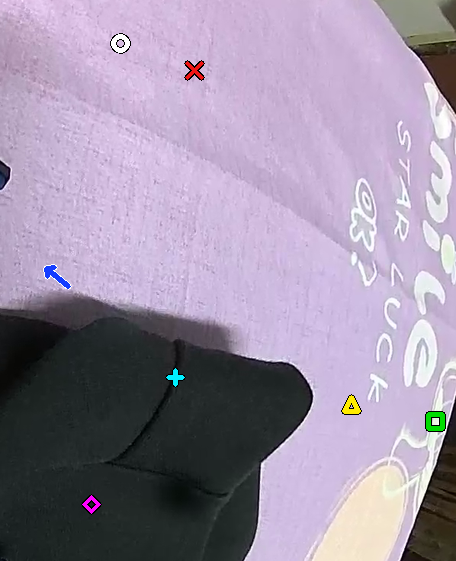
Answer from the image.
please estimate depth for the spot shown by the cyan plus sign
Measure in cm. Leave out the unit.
11.8

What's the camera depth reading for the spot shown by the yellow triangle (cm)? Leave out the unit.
25.8

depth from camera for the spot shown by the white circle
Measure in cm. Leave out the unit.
13.8

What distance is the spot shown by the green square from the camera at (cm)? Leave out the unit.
36.5

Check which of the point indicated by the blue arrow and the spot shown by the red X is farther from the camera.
spot shown by the red X

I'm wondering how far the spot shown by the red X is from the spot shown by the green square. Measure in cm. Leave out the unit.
33.7

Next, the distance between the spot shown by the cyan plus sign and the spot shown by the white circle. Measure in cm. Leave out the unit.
10.7

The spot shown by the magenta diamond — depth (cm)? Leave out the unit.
11.6

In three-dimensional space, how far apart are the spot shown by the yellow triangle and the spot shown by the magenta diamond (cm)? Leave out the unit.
17.9

